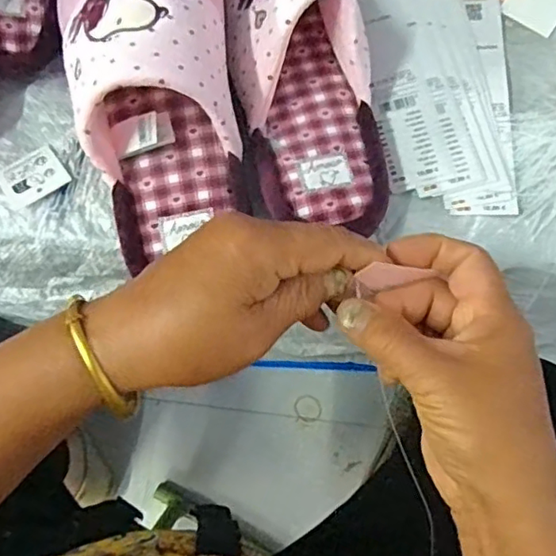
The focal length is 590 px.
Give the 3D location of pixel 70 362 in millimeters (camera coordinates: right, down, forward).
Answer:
(-88, 36, 261)

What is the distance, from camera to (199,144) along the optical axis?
0.37 metres

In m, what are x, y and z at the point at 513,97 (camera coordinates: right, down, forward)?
(0.169, -0.129, 0.411)

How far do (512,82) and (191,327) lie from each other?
0.31 metres

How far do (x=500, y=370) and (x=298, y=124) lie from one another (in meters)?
0.21

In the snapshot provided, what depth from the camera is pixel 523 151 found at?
396 mm

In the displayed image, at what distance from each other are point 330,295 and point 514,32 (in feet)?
0.94

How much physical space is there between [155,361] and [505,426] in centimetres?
15.2

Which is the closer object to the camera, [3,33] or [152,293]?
[152,293]

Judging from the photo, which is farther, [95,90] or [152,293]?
[95,90]

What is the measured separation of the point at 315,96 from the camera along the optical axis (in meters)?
0.40

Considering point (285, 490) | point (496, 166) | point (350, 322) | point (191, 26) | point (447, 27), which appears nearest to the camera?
point (350, 322)

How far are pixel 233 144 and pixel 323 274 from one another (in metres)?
0.12

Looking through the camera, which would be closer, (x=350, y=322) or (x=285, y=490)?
(x=350, y=322)

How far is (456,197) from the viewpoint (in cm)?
39.2

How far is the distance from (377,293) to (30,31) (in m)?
0.31

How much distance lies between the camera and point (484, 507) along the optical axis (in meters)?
0.26

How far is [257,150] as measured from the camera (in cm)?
38.0

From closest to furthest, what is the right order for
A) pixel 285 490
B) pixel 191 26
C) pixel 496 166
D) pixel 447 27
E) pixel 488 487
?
pixel 488 487, pixel 191 26, pixel 496 166, pixel 447 27, pixel 285 490

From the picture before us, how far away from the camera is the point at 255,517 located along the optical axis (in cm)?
84.7

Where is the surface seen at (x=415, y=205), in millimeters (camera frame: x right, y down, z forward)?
(93, -49, 395)

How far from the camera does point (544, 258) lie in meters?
0.39

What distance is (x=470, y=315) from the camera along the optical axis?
28.7 centimetres
